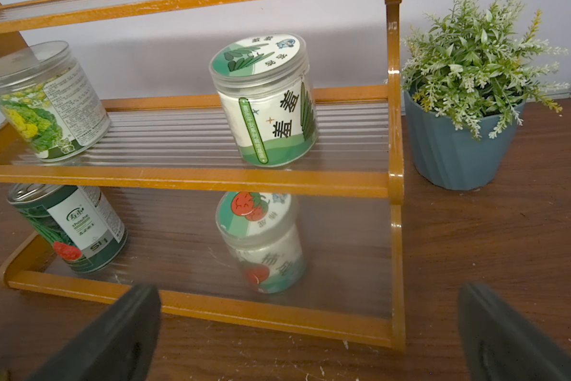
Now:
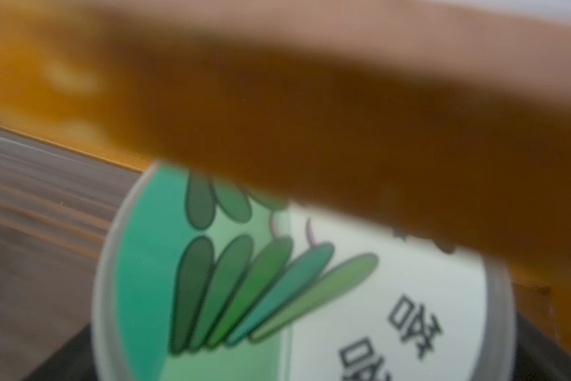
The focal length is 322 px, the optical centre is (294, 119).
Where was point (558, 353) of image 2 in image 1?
on the gripper
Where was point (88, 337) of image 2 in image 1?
on the gripper
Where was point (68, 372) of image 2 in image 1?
on the gripper
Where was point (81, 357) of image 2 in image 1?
on the gripper
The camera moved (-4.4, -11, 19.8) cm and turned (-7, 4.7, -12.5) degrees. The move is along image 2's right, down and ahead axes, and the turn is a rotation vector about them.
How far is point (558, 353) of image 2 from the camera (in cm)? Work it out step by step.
In image 1: it moves with the camera, so can't triangulate
Depth by eye ≈ 6.4 cm
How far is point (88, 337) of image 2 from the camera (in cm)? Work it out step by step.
In image 1: it moves with the camera, so can't triangulate
Depth by eye ≈ 7.1 cm
